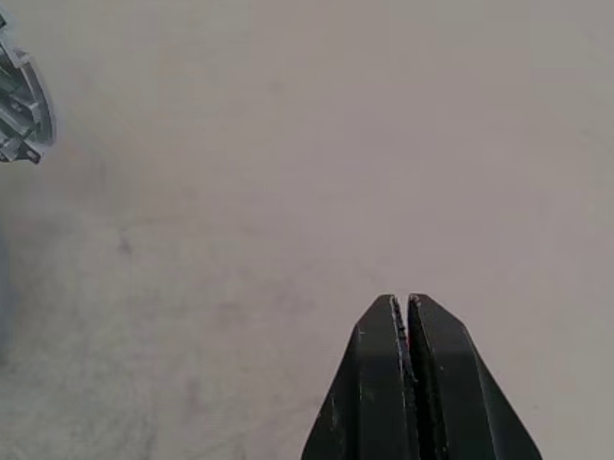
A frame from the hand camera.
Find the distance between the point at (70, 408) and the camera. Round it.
0.17 m.
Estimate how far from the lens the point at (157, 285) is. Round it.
0.20 m.
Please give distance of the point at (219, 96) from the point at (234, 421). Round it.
0.14 m.
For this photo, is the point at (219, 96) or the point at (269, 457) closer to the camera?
The point at (269, 457).
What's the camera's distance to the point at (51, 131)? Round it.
0.17 m.
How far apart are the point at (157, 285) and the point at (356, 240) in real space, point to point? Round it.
0.08 m.
